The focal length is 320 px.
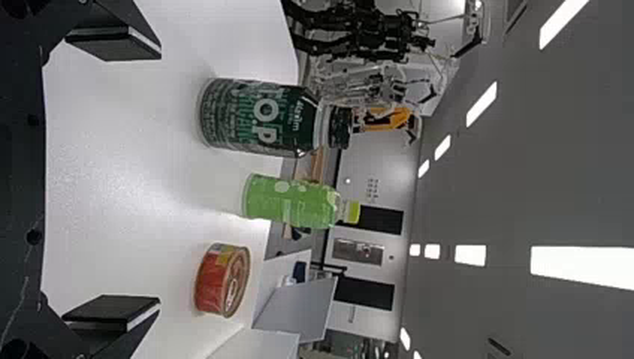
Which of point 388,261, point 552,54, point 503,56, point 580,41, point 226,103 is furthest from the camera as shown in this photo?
point 388,261

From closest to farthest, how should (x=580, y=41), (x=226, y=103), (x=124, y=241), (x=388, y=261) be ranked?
(x=124, y=241) → (x=226, y=103) → (x=580, y=41) → (x=388, y=261)

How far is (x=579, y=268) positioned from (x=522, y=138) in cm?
176.5

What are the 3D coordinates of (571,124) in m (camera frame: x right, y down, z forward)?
(2.335, -0.491, 2.939)

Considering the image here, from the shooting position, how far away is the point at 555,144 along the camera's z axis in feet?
10.285

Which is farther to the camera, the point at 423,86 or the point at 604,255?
the point at 423,86

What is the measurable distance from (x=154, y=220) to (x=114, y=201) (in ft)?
0.154

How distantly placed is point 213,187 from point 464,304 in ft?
16.659

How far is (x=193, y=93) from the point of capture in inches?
10.64

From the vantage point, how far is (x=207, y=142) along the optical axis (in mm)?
303

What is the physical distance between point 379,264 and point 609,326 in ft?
20.128

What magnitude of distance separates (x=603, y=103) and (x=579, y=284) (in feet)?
4.835

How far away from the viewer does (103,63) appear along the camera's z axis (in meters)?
0.175

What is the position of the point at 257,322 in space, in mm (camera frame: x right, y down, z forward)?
(-181, 440, 984)

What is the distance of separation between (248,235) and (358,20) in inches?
93.81

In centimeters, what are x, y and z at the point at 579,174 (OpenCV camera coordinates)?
(223.6, -3.5, 273.4)

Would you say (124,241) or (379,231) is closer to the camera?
(124,241)

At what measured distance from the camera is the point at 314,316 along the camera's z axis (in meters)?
0.927

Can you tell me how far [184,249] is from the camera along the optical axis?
0.292 m

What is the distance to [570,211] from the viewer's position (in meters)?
2.766

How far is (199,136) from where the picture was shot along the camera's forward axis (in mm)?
290

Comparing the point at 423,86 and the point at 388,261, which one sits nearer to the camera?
the point at 423,86

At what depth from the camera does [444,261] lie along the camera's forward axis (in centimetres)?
560.3
